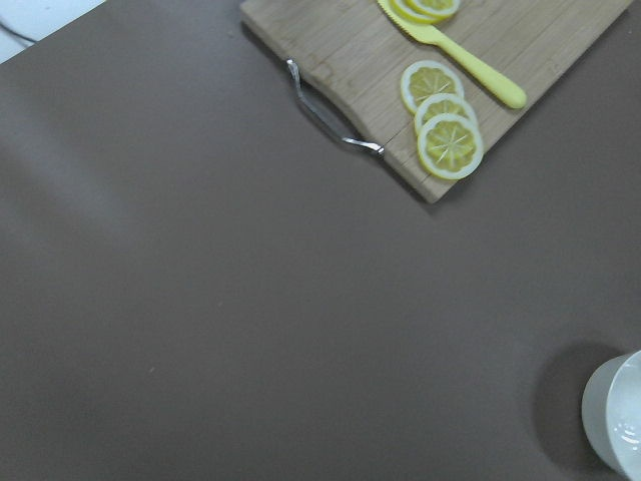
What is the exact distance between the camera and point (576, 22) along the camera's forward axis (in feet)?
1.487

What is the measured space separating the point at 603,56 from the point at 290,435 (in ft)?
1.545

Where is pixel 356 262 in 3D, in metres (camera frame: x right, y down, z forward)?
(0.029, 0.016, 0.387)

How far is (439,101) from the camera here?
402 millimetres

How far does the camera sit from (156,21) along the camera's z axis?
40.3cm

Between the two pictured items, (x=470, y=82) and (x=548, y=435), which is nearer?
(x=548, y=435)

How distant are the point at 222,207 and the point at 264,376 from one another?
0.138m

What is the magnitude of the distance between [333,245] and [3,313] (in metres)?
0.251

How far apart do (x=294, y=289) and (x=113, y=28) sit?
0.270 meters

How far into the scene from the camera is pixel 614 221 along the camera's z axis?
0.433 m

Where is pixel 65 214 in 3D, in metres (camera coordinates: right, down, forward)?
(-0.197, -0.022, 0.360)

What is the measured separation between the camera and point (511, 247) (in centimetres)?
41.2

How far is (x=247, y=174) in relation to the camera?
0.388 meters

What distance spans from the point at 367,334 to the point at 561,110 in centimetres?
29.0

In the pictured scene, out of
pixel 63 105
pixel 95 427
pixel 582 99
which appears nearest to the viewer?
pixel 95 427

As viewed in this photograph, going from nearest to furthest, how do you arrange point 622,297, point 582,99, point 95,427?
point 95,427 < point 622,297 < point 582,99

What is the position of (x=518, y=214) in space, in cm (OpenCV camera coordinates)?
(17.7, -2.5, 41.9)

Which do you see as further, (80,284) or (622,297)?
(622,297)

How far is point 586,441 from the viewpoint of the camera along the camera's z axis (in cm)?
38.6

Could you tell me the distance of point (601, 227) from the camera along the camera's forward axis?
16.91 inches

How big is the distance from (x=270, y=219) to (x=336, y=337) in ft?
0.357

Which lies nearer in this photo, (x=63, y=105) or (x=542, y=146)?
(x=63, y=105)

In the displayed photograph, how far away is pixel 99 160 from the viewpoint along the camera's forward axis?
0.372 meters
